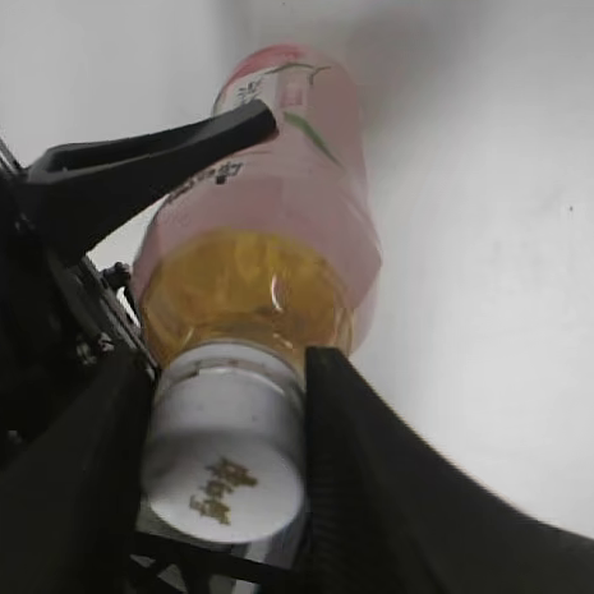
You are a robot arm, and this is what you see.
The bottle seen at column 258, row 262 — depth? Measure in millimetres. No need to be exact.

Approx. 131 mm.

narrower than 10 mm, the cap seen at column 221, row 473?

No.

